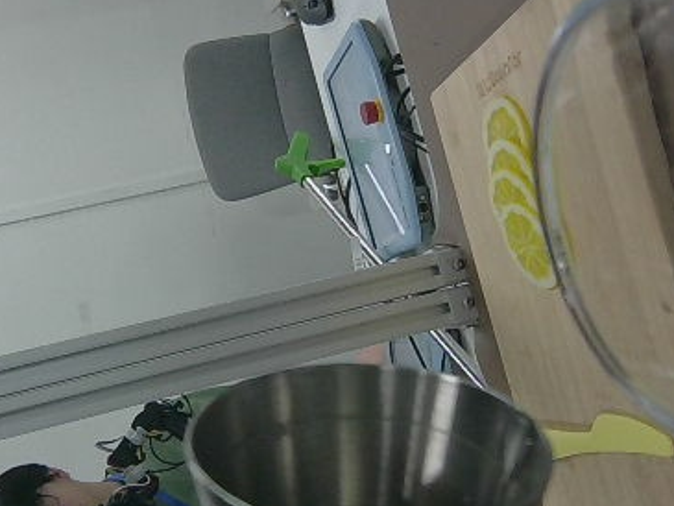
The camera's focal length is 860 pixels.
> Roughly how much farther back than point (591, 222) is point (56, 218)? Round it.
81 in
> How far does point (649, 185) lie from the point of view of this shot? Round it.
17 in
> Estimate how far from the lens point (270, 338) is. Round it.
27 in
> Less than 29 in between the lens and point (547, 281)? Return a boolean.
true
